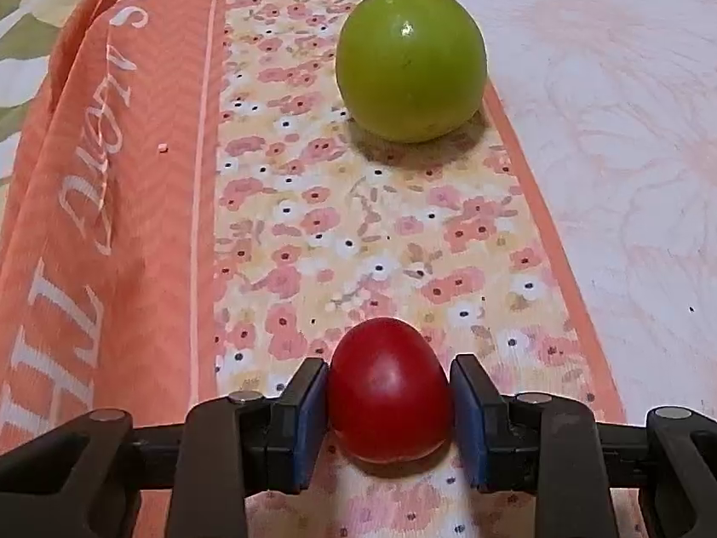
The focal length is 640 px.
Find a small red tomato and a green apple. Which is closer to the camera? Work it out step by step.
Small red tomato: at (390, 389), depth ≈ 13.7 cm
Green apple: at (410, 61), depth ≈ 19.4 cm
Compare the depths: 13.7 < 19.4
Answer: small red tomato
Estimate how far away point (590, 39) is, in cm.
25.8
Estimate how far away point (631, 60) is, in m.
0.248
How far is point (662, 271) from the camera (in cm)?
18.4
